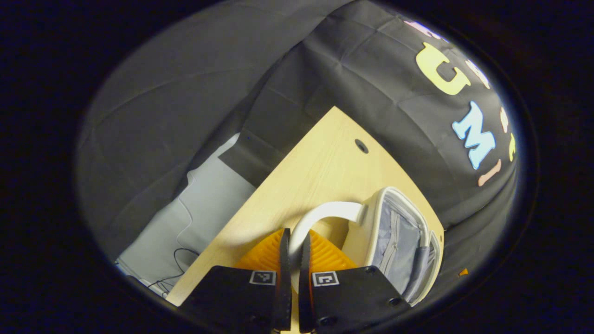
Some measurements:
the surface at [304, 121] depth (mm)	917
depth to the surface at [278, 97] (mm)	878
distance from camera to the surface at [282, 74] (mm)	770
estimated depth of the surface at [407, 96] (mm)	541
